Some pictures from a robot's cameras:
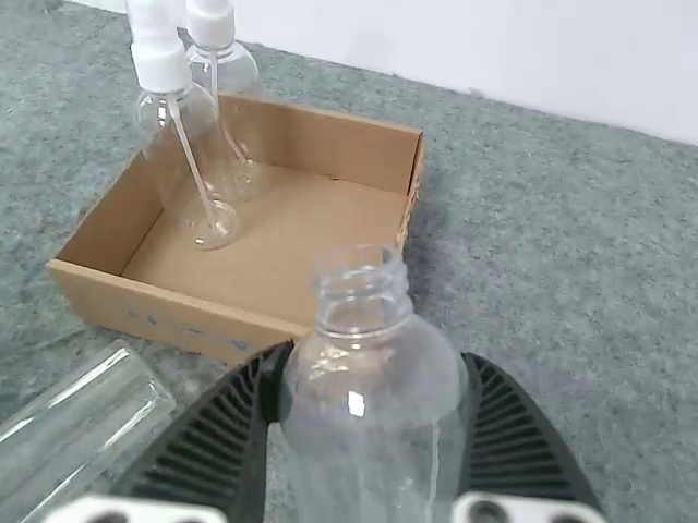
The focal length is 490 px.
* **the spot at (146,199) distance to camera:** 30 cm
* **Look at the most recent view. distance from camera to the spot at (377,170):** 33 cm
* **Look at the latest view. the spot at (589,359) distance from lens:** 28 cm
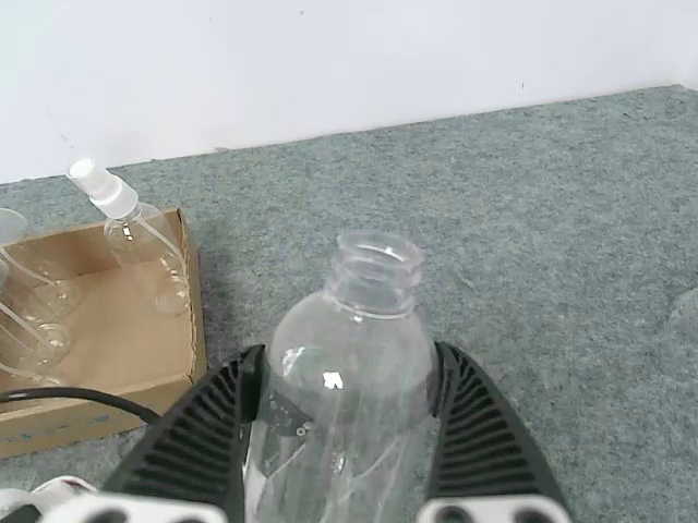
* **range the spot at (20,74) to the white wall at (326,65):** 27 cm
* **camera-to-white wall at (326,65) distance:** 49 cm
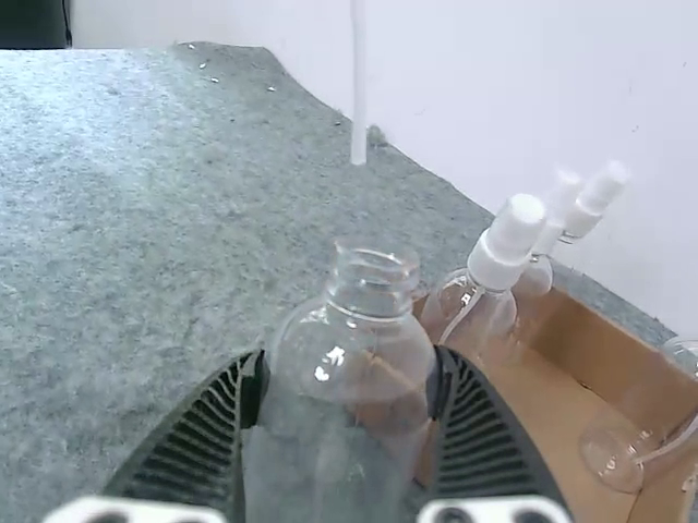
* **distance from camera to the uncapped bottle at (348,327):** 12 cm
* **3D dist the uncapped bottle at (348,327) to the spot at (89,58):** 53 cm
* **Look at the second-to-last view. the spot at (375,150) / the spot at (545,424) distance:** 31 cm
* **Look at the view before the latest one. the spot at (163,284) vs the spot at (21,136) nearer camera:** the spot at (163,284)
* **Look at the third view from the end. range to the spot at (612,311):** 30 cm
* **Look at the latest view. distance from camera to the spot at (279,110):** 53 cm
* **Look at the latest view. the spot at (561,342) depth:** 33 cm
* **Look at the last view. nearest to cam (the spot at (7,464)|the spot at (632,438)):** the spot at (7,464)
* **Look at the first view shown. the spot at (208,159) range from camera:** 26 cm
